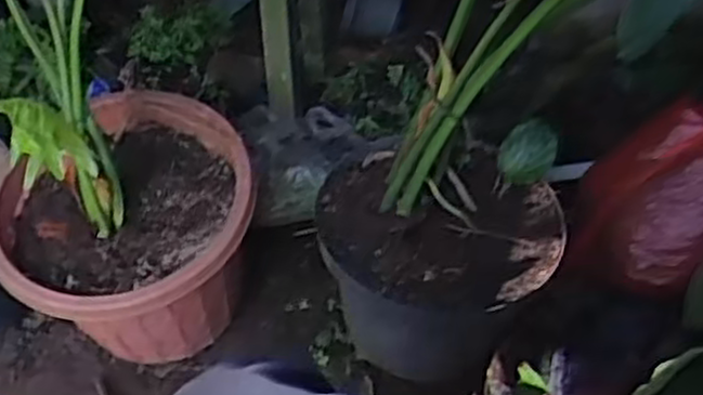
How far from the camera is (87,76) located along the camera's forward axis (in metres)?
1.247

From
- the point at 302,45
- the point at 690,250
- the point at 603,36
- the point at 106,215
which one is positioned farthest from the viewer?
the point at 302,45

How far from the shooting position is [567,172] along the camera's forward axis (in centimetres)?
119.4

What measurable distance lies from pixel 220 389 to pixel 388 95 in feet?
3.118

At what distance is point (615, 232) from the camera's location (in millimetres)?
1054

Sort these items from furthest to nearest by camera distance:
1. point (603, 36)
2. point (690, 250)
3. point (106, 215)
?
point (603, 36), point (690, 250), point (106, 215)

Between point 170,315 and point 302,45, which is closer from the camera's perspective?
point 170,315

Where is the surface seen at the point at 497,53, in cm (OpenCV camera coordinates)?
(14.0, -13.8, 82.1)

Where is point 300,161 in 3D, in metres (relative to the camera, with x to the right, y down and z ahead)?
(-0.067, -0.047, 1.120)

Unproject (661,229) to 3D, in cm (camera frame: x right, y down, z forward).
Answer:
(37.1, 3.9, 103.2)

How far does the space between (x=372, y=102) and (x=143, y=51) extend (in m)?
0.404

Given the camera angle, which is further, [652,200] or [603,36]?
[603,36]

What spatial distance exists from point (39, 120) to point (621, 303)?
0.708 metres

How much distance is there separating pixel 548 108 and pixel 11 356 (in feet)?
2.693

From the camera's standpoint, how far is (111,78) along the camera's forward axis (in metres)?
1.294

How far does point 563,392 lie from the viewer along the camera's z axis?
985 millimetres

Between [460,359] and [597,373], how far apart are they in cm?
15.8

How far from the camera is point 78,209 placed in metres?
0.929

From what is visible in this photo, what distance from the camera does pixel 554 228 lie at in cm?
94.7

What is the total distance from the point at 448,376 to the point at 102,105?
525 mm

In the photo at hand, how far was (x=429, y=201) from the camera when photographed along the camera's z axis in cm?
97.8

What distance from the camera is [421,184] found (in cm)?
93.7

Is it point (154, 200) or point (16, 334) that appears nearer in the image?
point (154, 200)
